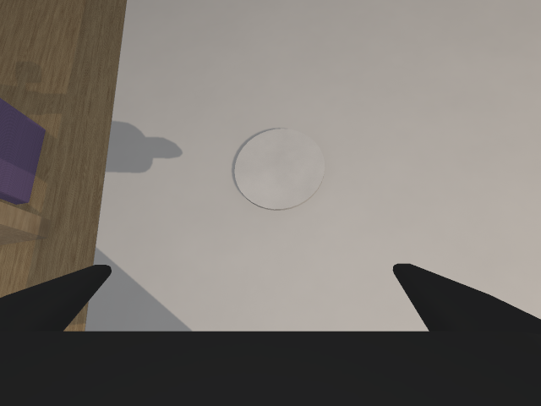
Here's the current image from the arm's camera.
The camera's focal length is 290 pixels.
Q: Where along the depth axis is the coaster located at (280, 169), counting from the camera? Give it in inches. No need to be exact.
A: 12 in
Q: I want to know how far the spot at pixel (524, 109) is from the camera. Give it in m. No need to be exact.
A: 0.29 m
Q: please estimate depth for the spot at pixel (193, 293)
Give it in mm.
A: 265 mm
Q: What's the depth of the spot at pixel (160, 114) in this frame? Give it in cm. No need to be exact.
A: 35 cm
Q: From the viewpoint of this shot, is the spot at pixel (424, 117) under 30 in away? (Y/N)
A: Y
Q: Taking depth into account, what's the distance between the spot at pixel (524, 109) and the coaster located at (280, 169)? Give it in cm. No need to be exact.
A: 25 cm
